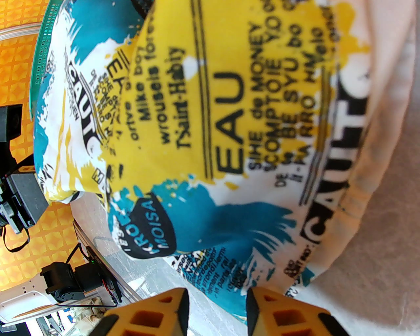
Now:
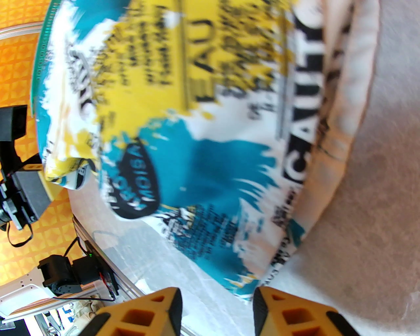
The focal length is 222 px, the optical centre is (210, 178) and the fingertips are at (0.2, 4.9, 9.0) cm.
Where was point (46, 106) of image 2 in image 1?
[43, 124]
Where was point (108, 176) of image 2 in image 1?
[117, 221]
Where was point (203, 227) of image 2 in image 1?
[212, 268]
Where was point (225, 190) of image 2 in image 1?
[239, 239]
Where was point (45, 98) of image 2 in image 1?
[43, 115]
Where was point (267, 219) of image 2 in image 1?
[279, 269]
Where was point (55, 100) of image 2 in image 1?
[54, 120]
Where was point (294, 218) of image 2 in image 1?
[306, 267]
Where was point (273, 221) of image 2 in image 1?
[285, 272]
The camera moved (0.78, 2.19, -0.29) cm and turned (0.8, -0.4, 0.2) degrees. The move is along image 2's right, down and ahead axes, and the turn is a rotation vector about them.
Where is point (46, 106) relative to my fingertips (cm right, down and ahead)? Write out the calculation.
Match in image 1: (43, 124)
Lens distortion: too large to triangulate
Depth by eye ≈ 12.4 cm
Right of the camera ≈ -12.7 cm
Down from the camera ≈ -5.5 cm
Offset = (right, down, depth) - fingertips = (-12.7, -5.5, 12.4) - (0.2, 4.9, 9.0) = (-12.9, -10.4, 3.4) cm
Between the fingers? no
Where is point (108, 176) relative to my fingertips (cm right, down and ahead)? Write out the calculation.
Match in image 1: (117, 221)
Lens distortion: too large to triangulate
Depth by eye ≈ 9.7 cm
Right of the camera ≈ -4.9 cm
Down from the camera ≈ -0.1 cm
Offset = (right, down, depth) - fingertips = (-4.9, -0.1, 9.7) - (0.2, 4.9, 9.0) = (-5.1, -5.0, 0.7) cm
Between the fingers? no
